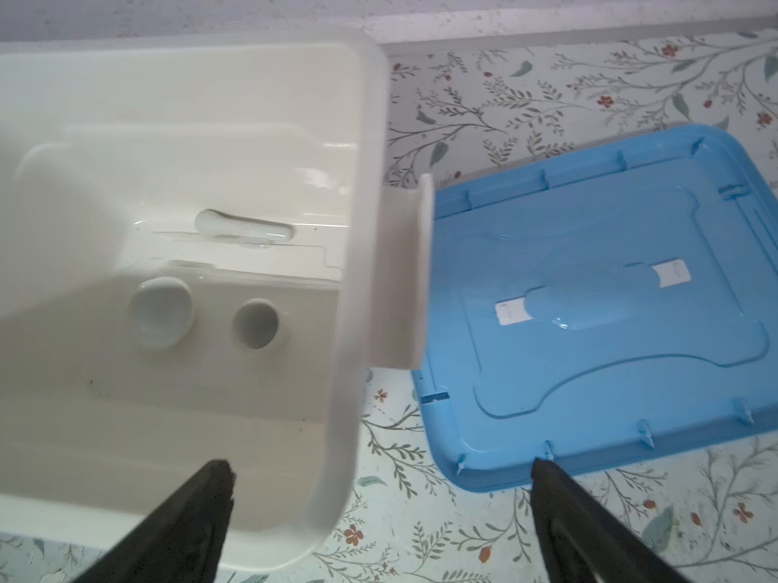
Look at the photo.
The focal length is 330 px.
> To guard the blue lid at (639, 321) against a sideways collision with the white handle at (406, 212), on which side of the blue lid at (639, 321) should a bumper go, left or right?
left
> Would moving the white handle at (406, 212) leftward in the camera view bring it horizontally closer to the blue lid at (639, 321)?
no
